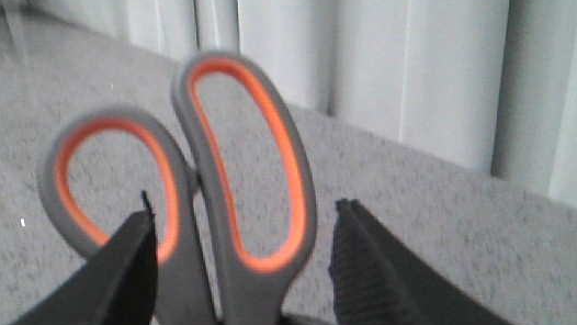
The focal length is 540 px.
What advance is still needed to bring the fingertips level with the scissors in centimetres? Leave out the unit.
2.7
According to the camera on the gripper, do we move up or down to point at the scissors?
down
